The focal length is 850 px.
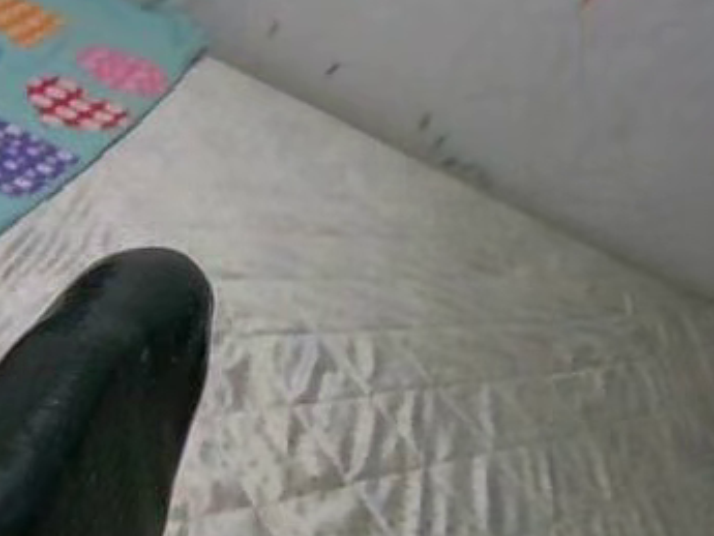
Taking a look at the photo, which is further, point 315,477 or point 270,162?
point 270,162

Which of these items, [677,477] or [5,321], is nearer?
[5,321]

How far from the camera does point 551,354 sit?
1.038m

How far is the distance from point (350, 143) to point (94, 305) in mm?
1262

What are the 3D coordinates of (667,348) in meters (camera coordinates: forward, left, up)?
(1.217, -0.461, -0.120)

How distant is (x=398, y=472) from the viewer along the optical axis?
0.731 metres

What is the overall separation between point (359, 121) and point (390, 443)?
0.785m

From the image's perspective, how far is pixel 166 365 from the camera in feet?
0.284

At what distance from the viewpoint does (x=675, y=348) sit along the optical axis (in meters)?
1.228

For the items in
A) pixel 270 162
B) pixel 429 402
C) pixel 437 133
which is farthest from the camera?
pixel 437 133

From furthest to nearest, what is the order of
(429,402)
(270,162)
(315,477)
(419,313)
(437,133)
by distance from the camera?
(437,133) > (270,162) > (419,313) > (429,402) > (315,477)

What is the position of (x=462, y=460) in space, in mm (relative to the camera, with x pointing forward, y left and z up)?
(783, -100, -179)

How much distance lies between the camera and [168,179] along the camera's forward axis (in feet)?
3.241

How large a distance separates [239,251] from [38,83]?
34.1cm

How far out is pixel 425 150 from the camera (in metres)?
1.434

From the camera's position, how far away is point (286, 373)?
0.779m

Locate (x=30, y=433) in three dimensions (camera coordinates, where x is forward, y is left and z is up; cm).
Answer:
(6.6, 2.4, -1.2)

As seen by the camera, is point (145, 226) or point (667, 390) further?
point (667, 390)

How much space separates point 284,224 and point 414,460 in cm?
37.4

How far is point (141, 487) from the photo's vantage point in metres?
0.083

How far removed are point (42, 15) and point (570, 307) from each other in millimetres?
833

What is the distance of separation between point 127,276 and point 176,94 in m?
1.147

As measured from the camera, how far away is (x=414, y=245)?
1130mm
